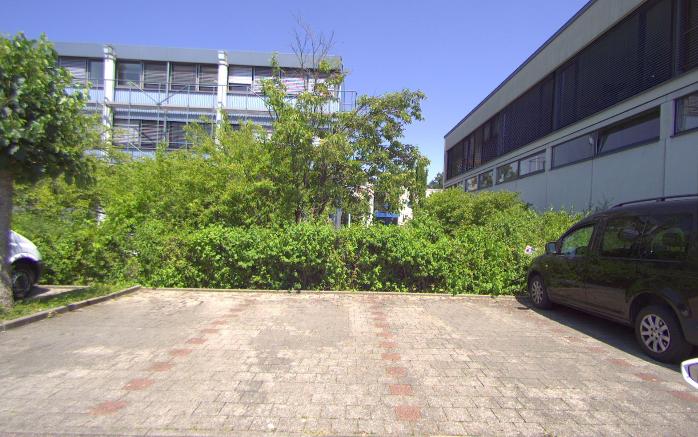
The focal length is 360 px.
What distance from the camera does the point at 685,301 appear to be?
3.77m

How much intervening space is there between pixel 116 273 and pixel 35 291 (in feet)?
4.62

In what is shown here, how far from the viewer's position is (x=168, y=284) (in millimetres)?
7890

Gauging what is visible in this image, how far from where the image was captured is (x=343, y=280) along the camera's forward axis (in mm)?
8108

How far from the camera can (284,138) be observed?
27.1 feet

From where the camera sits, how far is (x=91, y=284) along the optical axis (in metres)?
6.94

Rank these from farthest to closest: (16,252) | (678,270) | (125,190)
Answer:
(125,190) → (16,252) → (678,270)

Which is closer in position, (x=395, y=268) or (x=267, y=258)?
(x=267, y=258)

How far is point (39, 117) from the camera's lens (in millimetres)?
4536

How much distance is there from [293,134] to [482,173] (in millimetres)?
19012

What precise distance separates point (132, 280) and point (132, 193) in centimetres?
261

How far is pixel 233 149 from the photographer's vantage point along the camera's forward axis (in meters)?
9.15

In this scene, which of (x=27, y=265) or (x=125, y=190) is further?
(x=125, y=190)

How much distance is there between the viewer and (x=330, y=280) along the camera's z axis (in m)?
7.99

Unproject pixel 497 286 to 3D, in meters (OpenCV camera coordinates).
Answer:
(3.19, 1.36, 7.81)

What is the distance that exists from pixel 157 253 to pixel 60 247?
77.1 inches

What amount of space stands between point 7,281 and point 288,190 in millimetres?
5214

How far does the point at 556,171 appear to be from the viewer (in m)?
14.6

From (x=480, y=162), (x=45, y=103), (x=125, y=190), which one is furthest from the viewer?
(x=480, y=162)

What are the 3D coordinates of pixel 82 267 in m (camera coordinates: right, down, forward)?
(-5.97, 0.98, 7.95)

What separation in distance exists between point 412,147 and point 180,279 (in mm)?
7568

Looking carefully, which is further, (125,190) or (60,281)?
(125,190)

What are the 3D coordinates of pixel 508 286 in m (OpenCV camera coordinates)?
(3.35, 1.35, 7.66)
